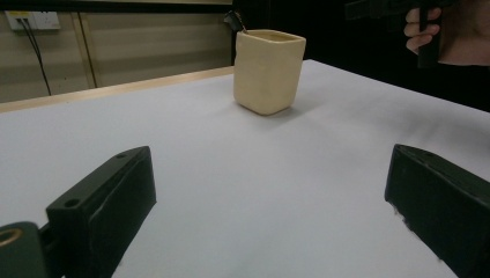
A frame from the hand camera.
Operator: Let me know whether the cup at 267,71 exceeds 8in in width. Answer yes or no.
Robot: No
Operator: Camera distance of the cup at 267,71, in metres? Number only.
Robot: 0.341
